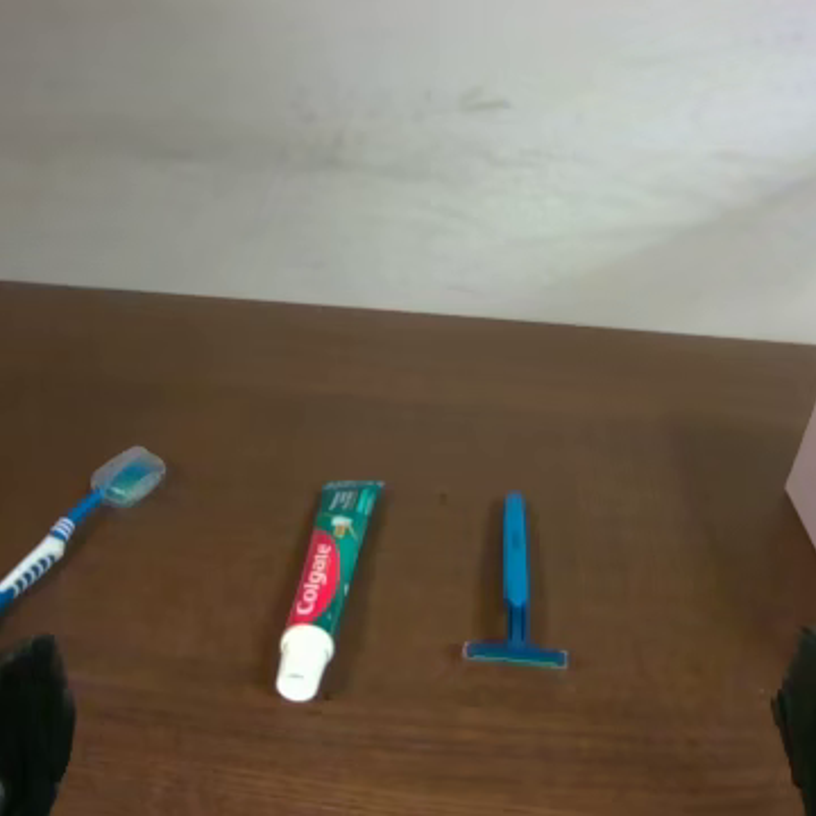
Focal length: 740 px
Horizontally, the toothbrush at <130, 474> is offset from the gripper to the left.
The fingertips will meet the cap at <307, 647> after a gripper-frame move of 0.049 m left, 0.137 m down and 0.145 m forward.
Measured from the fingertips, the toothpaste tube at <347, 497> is 0.289 m away.
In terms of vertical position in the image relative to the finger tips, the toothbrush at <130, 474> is further up.
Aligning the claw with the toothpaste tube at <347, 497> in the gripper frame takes 0.044 m left and 0.136 m down.
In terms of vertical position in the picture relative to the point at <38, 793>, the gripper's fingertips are further up.
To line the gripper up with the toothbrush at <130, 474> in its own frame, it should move 0.161 m left and 0.131 m down.
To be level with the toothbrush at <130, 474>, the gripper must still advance 0.265 m.
